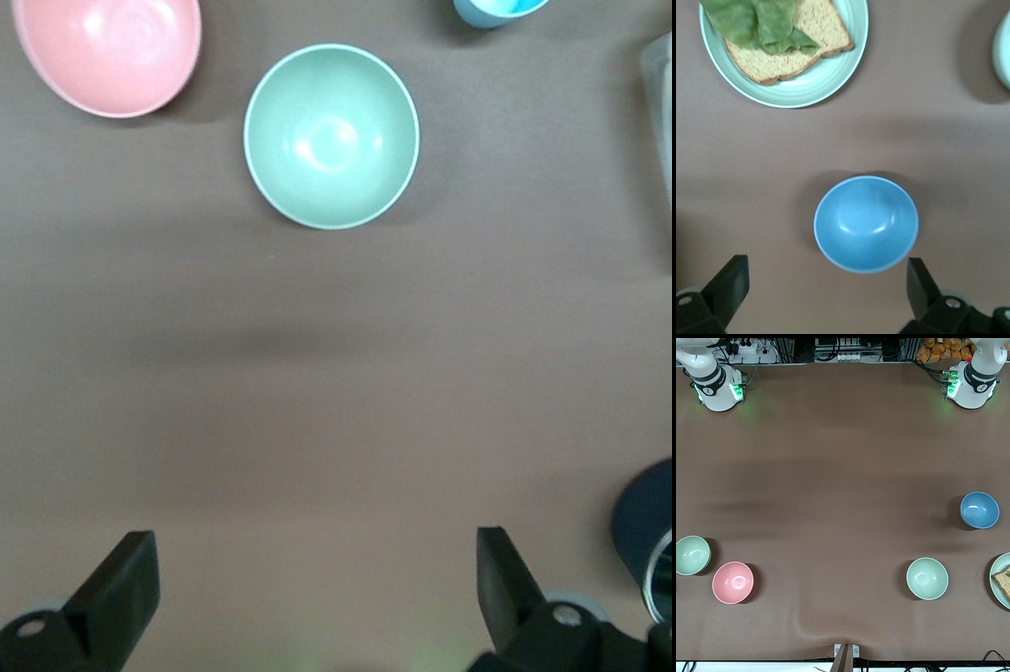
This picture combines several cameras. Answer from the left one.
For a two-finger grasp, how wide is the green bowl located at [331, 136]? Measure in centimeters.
About 14.1 centimeters.
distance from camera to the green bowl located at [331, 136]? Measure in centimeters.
Somewhere near 46.2 centimeters.
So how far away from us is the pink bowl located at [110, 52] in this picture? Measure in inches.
I'd say 17.4 inches.
